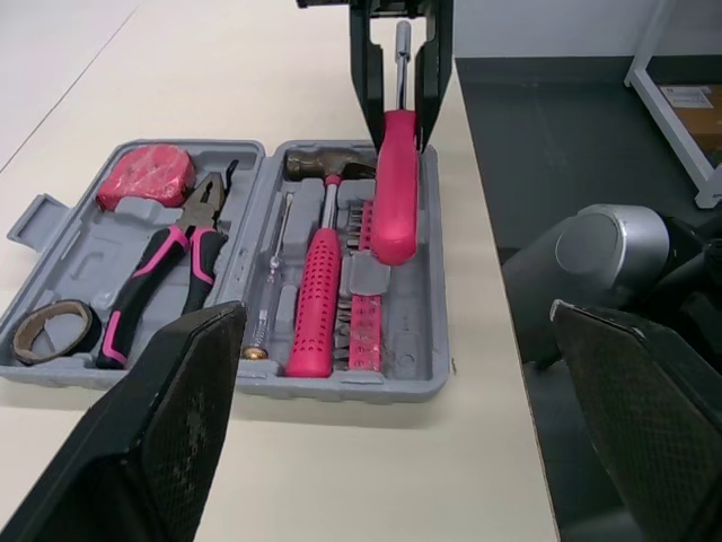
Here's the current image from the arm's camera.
| the dark tape roll located at 50,332 observed depth | 25.5 centimetres |
| the pink-handled screwdriver located at 396,188 observed depth | 17.3 centimetres |
| the pink tape measure located at 144,174 observed depth | 32.4 centimetres |
